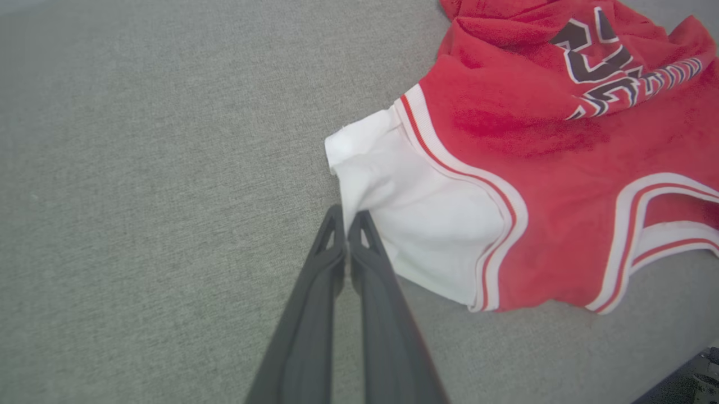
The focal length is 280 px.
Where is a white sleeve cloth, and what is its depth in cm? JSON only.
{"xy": [435, 214], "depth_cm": 14.5}
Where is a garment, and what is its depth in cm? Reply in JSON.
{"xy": [555, 114], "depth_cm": 16.8}
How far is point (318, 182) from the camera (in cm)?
17.6
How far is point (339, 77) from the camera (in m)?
0.210
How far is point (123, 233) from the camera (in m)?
0.158
